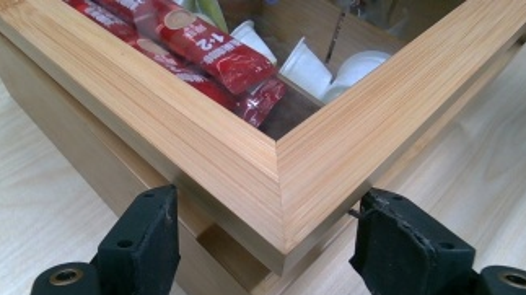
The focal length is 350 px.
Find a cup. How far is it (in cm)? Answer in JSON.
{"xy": [305, 70], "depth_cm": 19.7}
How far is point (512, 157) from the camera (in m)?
0.246
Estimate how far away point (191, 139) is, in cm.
9.3
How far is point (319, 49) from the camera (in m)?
0.213
